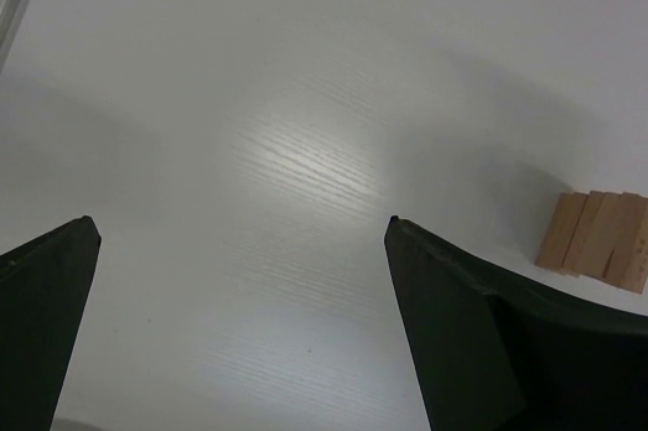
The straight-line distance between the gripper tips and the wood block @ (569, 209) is 41.4 cm.
